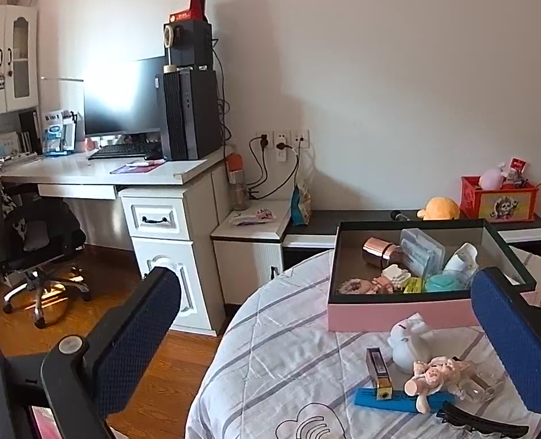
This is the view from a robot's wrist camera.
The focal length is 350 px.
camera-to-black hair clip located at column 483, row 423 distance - 24.0 cm.
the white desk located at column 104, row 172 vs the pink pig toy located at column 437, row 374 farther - The white desk.
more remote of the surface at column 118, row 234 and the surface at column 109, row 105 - The surface at column 118, row 234.
